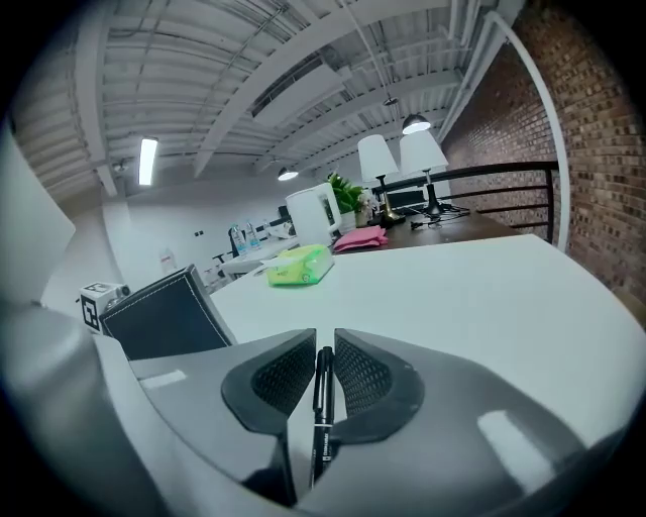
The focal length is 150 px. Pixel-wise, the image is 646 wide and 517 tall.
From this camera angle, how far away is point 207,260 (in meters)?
3.05

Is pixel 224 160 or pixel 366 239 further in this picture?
pixel 224 160

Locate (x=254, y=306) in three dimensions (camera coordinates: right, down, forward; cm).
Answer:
(-14.1, 10.4, 28.1)

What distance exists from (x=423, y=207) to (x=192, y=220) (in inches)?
163.26

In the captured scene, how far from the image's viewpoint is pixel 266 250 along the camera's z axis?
90.7cm

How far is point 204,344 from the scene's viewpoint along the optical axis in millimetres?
103

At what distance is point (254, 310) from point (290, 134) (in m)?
4.51

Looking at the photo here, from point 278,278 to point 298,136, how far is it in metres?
4.22

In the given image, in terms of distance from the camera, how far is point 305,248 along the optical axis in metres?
0.35

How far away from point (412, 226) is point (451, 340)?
0.44 meters

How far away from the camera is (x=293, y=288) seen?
0.31m

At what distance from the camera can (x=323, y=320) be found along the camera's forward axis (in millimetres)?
194

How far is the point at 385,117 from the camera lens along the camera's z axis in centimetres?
335.8

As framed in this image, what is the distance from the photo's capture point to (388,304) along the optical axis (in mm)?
185

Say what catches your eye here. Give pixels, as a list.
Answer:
- holder (167, 314)
- black pen (321, 399)

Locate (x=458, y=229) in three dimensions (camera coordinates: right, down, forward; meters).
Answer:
(0.374, -0.070, 0.344)

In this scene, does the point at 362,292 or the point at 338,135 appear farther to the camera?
the point at 338,135

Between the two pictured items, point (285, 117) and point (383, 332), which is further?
point (285, 117)
